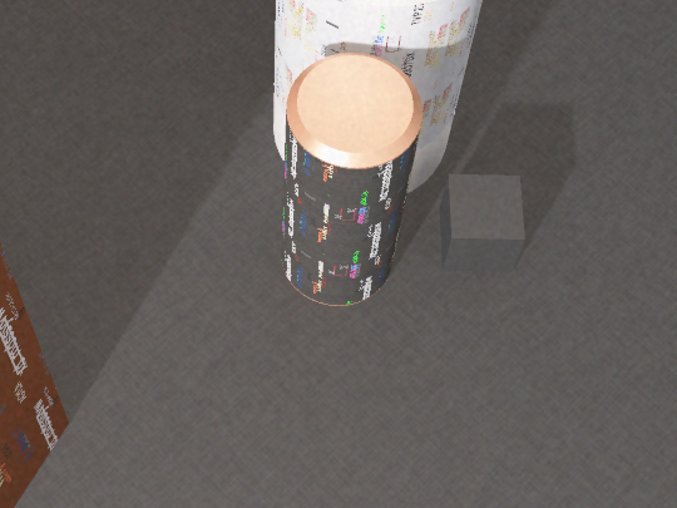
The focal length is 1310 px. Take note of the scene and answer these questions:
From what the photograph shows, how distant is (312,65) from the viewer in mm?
514

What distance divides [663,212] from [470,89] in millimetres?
115

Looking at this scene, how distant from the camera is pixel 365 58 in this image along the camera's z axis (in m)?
0.51

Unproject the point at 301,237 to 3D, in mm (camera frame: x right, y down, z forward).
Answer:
(-16, -7, 563)

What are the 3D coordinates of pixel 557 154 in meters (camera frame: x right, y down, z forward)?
(0.110, -0.050, 0.657)

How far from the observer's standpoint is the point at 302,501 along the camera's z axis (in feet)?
1.87

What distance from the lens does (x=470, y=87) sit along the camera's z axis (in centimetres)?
67.3

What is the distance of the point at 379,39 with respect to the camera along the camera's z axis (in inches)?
20.44

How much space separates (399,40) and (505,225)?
4.66 inches

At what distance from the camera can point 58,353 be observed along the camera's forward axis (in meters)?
0.59

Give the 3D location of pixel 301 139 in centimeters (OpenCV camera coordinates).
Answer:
(-1.4, -4.4, 49.9)

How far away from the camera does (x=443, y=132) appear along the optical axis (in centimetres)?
61.5

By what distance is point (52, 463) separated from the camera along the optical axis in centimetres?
57.1

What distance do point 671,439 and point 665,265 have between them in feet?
0.29

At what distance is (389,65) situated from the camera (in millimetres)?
513
